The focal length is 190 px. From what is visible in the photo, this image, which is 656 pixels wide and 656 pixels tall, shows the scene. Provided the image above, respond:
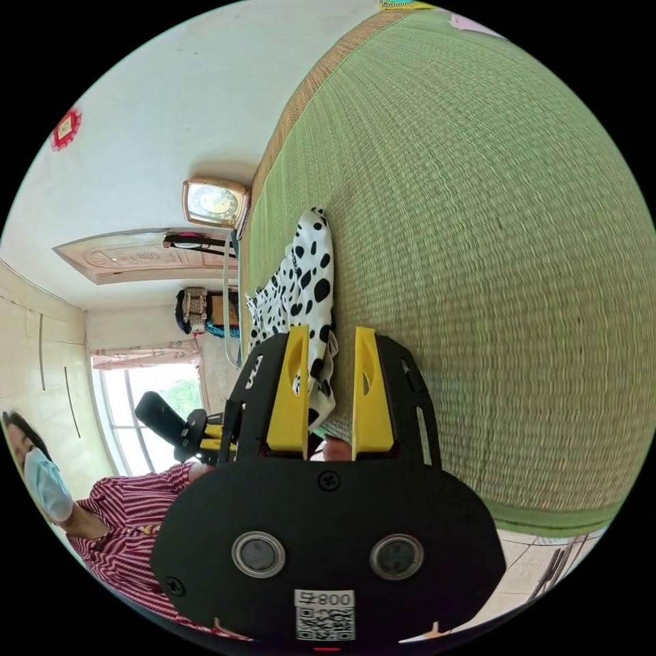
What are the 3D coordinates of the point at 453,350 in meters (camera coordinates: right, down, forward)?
(0.089, 0.012, 0.126)

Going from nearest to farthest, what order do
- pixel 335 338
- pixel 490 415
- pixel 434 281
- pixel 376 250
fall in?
pixel 490 415 < pixel 434 281 < pixel 376 250 < pixel 335 338

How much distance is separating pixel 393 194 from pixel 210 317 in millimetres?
2726

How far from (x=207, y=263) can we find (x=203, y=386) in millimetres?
2094

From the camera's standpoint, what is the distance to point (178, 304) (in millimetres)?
1951

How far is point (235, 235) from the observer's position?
1142 mm

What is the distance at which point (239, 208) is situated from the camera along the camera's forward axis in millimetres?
928

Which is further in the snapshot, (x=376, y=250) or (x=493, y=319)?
(x=376, y=250)

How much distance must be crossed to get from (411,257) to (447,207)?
5.4 centimetres

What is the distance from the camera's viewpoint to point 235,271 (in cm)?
213.2

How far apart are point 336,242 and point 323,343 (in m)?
0.138

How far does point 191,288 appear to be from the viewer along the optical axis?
6.908 feet

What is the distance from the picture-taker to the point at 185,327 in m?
2.040

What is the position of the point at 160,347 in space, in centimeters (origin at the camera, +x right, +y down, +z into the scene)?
(-276.0, 22.3, 237.2)

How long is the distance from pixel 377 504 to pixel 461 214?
6.89 inches

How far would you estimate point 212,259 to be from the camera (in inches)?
67.34

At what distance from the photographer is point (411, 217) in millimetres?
148

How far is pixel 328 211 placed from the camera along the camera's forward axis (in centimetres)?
26.3

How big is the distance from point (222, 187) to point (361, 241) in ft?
3.463

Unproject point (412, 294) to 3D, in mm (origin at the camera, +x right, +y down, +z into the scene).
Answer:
(69, -33, 155)

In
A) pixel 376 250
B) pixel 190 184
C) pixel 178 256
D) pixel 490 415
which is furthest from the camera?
pixel 178 256

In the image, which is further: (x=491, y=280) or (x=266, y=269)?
(x=266, y=269)

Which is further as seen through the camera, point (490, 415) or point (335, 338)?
point (335, 338)
